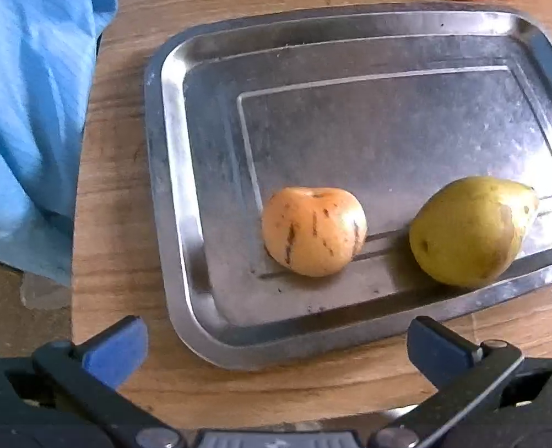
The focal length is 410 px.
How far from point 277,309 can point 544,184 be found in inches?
7.62

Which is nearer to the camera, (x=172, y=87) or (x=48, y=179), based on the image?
(x=172, y=87)

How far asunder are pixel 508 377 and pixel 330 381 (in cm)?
13.8

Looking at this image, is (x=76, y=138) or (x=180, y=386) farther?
(x=76, y=138)

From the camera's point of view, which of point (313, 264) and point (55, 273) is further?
point (55, 273)

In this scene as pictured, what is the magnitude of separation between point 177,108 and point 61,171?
0.105m

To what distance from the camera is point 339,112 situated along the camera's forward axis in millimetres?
242

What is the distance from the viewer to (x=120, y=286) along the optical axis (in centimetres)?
21.5

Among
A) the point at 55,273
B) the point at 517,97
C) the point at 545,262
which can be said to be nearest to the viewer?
the point at 545,262

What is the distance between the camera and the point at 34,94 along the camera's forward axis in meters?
0.229

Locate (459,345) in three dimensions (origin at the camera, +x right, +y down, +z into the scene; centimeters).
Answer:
(5.0, 3.3, 10.0)

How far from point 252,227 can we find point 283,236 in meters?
0.043

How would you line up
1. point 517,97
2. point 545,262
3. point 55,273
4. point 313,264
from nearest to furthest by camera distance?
point 313,264, point 545,262, point 517,97, point 55,273

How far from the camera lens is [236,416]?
0.197 m

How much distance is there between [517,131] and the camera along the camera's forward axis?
0.786 ft

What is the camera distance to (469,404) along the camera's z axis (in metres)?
0.066

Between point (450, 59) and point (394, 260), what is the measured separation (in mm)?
153

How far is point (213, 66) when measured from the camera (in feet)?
0.822

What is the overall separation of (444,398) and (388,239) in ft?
0.515

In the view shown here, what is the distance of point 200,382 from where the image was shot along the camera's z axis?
20.1cm

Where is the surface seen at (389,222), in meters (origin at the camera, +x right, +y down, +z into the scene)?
(0.064, -0.001, 0.224)

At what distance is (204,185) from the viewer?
0.230 m

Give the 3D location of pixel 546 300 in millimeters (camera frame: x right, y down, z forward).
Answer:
(168, 48, 210)
